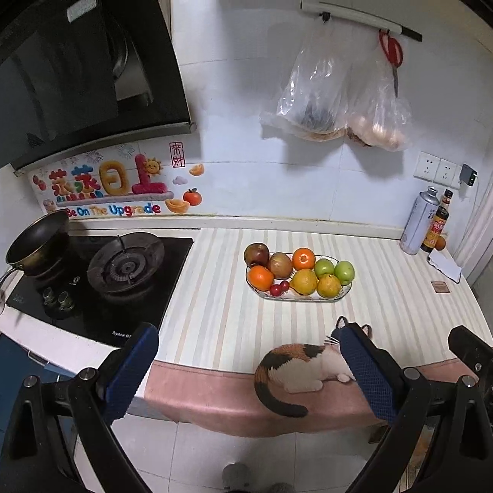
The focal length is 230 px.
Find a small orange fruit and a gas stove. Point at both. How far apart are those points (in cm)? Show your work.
Small orange fruit: at (261, 280), depth ≈ 54.6 cm
Gas stove: at (59, 297), depth ≈ 50.5 cm
Offset across the image ≈ 58.1 cm
Depth offset = 54.6 − 50.5 = 4.1 cm
Total distance = √(offset across the image² + depth offset²) = √(58.1² + 4.1²) = 58.2 cm
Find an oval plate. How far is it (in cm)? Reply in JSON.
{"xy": [291, 295], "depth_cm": 56.8}
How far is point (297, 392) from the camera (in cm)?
39.7
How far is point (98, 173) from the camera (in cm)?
66.6
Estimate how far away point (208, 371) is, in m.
0.435
